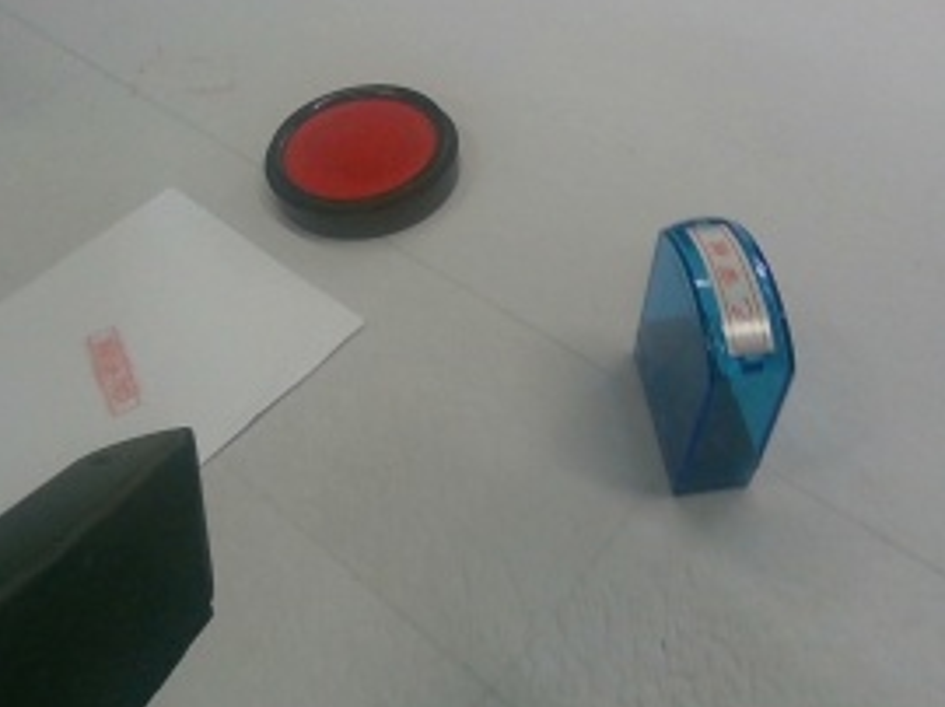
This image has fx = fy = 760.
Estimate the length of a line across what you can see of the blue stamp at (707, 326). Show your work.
Real span ~ 6.9 cm
Edges: (681, 221), (747, 483)
Span in pixels = sqrt((747 - 681)**2 + (483 - 221)**2) = 270 px
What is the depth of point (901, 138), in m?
0.28
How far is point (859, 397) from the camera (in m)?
0.22
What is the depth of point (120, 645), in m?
0.07
